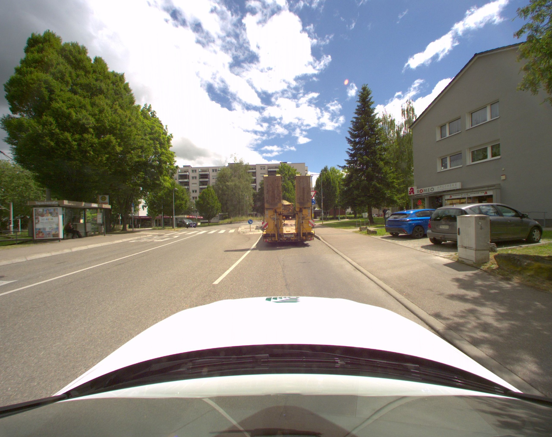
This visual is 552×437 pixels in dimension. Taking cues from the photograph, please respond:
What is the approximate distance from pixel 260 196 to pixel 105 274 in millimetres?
55652

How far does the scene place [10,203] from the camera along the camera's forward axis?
1874 inches

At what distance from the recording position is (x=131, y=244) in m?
12.6

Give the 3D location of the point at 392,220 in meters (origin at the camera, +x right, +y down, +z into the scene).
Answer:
(6.31, 0.12, 11.14)

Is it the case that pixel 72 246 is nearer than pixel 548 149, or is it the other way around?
pixel 72 246

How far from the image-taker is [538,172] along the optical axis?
12237 millimetres

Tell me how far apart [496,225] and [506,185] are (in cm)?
1057

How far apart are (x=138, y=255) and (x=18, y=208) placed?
275 ft

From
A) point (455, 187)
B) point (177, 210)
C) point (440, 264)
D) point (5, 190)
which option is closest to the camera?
point (440, 264)

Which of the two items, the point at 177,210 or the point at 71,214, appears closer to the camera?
the point at 71,214

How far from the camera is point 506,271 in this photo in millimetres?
4398

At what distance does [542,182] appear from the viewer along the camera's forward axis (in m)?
12.1

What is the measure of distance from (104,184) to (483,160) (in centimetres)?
2973

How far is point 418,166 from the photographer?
20.3 m

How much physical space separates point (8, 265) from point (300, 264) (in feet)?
32.5

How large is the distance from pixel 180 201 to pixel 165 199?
3323mm

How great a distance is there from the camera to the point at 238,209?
61679 mm

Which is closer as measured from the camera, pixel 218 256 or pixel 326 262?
pixel 326 262

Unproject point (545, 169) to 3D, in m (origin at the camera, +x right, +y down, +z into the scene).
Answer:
(15.94, -2.85, 11.98)

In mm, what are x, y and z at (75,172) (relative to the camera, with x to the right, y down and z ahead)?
(-15693, -3569, 16693)

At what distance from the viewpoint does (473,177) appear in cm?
1563

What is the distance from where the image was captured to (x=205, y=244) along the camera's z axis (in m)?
11.6

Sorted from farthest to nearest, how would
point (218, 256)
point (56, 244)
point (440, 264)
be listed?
point (56, 244) > point (218, 256) > point (440, 264)
